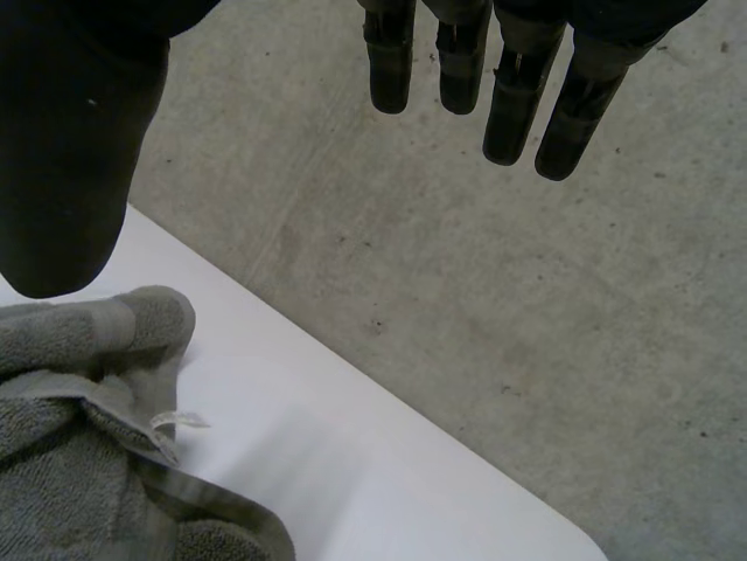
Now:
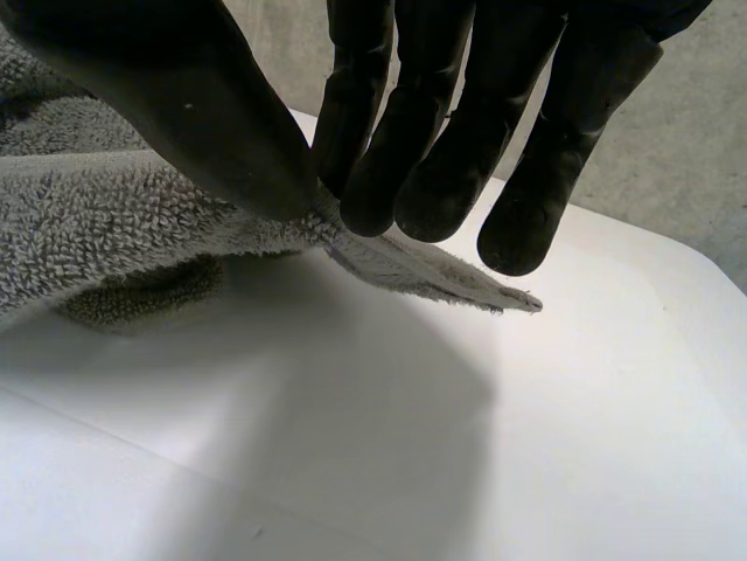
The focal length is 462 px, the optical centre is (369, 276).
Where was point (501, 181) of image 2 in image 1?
[443, 433]
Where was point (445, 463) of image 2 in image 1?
out of view
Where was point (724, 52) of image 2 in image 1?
[639, 391]
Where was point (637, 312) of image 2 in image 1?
out of view
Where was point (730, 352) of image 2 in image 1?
out of view
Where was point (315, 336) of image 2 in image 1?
out of view
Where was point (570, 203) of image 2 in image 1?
[499, 469]
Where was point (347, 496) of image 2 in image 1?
out of view
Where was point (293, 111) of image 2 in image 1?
[279, 315]
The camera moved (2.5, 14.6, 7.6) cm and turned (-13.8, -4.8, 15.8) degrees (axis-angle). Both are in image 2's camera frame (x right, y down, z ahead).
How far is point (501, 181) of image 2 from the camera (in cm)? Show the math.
Match in image 1: (443, 433)
Lens distortion: small
Corrected for the turn = (443, 433) rotated by (13.8, 4.8, -15.8) degrees = (503, 289)
Shift in y = 289 - 181 = 108 px
Pixels from centre = 289 - 276 = 13 px
Depth = (focal length * move down - pixels from centre * move ahead) / shift = (462 * 14.6 - 13 * 7.6) / 108 = (6745.2 - 98.8) / 108 = 6646.4 / 108 = 61.5 cm
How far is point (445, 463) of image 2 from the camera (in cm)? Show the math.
Match in image 1: out of view, so can't triangulate
Depth ≈ 18.8 cm
